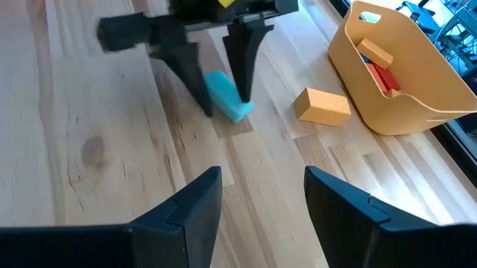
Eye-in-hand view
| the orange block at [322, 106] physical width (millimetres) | 39 |
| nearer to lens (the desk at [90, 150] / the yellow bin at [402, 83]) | desk |
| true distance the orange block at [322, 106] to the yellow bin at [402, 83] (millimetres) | 218 |
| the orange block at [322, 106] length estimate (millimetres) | 69 |
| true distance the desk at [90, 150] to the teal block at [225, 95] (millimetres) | 132 |
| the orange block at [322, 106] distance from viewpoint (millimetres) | 285 |
